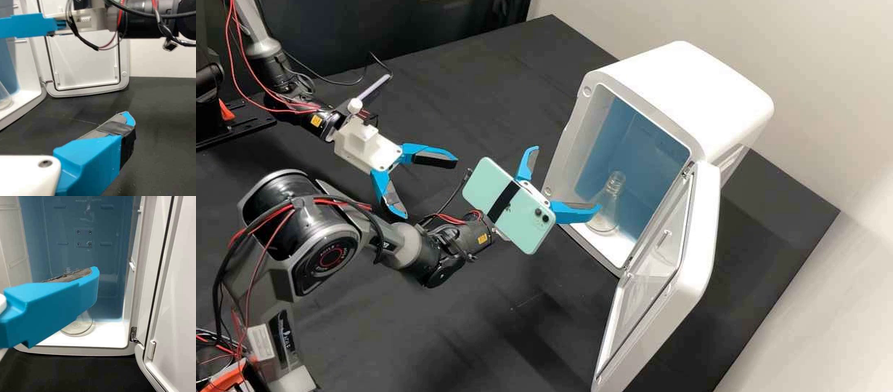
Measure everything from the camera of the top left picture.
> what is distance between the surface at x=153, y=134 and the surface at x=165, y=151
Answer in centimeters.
About 5.2cm.
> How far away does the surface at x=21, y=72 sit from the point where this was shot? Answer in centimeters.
About 56.2cm.
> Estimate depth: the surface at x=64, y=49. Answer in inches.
About 21.1in.
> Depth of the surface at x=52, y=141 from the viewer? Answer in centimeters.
About 39.0cm.
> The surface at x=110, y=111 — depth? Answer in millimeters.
About 484mm.
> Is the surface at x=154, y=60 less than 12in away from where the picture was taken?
No.
